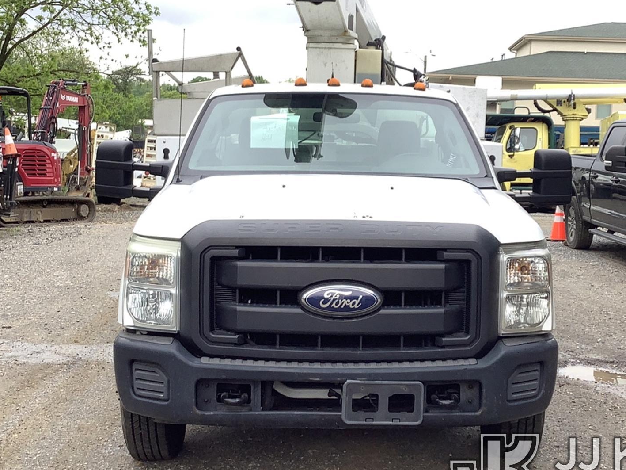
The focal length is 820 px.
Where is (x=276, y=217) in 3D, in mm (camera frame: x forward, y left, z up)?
(3534, 155, 75)

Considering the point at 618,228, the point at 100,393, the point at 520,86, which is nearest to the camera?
the point at 100,393

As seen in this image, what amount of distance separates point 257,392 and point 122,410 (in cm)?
80

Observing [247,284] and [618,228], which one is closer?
[247,284]

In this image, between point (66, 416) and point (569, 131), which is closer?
point (66, 416)

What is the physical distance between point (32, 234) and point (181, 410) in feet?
36.9

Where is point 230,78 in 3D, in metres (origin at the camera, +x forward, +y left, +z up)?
(18.53, 1.87, 3.53)

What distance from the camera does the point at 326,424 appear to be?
348cm

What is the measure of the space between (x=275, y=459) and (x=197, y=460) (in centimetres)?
39

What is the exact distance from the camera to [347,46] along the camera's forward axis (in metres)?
10.6

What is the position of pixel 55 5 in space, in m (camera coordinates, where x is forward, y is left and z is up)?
(23.71, 7.45, 6.62)

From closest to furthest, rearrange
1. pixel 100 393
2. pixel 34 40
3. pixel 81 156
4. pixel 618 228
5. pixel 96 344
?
pixel 100 393
pixel 96 344
pixel 618 228
pixel 81 156
pixel 34 40

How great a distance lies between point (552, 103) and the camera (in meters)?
19.6

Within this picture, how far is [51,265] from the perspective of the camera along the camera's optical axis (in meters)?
10.5

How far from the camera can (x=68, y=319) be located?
745 cm

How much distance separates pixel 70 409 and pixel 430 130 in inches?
108

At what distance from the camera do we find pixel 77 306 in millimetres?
7951

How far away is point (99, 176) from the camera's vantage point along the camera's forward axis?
4.95 metres

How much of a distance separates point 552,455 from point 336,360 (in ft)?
5.13

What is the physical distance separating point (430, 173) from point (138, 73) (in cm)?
2385

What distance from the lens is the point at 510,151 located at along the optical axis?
18454mm

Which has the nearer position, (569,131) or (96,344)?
(96,344)

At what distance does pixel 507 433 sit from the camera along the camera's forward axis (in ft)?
13.5
